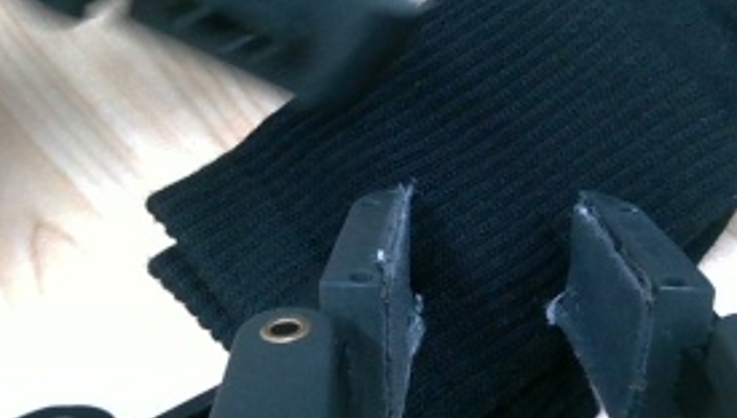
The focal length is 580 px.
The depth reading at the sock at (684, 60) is 11 centimetres.
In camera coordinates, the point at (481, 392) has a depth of 9 centimetres.
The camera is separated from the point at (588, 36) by 12 centimetres.
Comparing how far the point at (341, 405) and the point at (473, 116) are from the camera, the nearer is the point at (341, 405).
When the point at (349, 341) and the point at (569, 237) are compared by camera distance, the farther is the point at (569, 237).
